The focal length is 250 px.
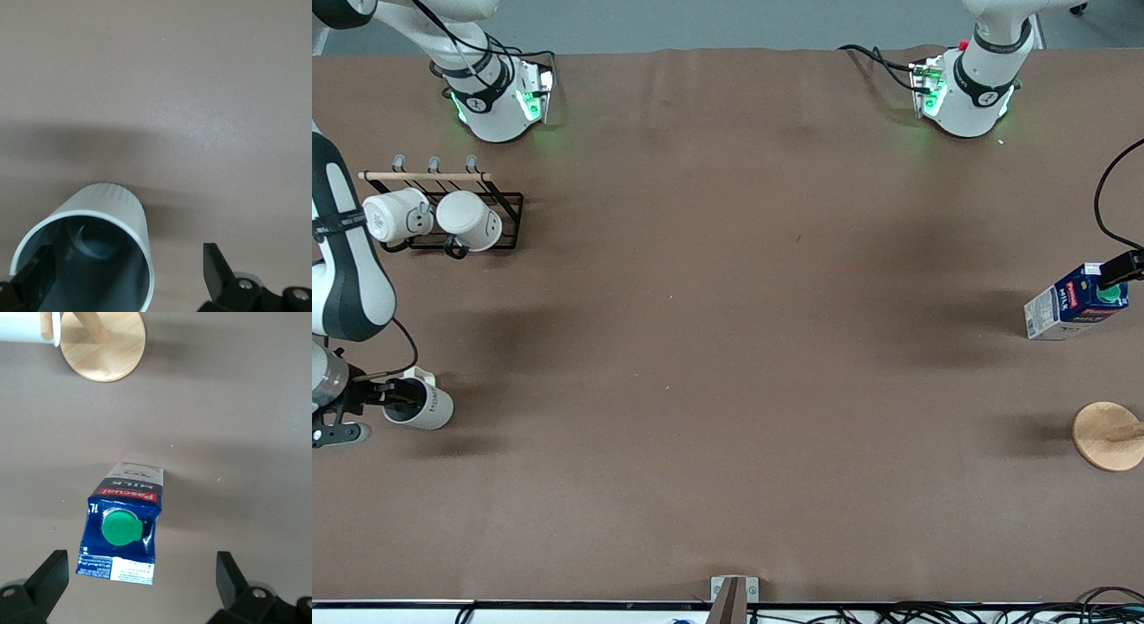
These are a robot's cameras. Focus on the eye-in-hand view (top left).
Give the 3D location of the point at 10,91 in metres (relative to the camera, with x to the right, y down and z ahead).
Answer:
(-0.131, -0.058, 0.220)

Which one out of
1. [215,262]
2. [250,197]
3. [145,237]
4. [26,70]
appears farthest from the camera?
[250,197]

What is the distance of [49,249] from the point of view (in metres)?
0.140

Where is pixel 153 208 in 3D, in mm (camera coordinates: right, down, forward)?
(-2, 50, 238)

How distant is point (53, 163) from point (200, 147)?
138 mm

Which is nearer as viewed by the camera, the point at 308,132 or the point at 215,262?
the point at 215,262

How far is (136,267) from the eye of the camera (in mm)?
199

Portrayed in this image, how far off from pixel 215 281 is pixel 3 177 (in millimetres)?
204

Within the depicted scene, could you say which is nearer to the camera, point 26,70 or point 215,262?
point 215,262

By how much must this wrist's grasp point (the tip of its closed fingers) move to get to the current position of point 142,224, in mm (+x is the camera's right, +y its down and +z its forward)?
(7, -11, 18)

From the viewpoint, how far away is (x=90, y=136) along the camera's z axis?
0.748ft

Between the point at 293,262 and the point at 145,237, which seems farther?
the point at 293,262

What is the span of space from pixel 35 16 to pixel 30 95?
2.69 inches

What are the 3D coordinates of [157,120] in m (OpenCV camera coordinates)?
(0.001, -0.033, 0.230)

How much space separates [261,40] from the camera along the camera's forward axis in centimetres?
22.8

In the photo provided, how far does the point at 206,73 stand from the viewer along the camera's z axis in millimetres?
228

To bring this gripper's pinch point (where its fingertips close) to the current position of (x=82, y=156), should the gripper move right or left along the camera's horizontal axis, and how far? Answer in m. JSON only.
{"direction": "left", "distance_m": 0.050}

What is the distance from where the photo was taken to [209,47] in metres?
0.226

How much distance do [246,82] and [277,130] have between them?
5.3cm

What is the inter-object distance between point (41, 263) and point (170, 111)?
6.21 inches

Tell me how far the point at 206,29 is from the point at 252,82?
0.064m

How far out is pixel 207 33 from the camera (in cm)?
22.5

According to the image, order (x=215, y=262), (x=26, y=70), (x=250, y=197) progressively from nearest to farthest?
(x=215, y=262)
(x=26, y=70)
(x=250, y=197)

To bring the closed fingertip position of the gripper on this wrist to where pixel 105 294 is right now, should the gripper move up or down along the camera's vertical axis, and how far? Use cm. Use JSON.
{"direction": "down", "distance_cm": 4.1}

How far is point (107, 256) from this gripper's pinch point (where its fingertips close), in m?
0.078

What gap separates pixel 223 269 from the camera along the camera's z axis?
0.388 feet
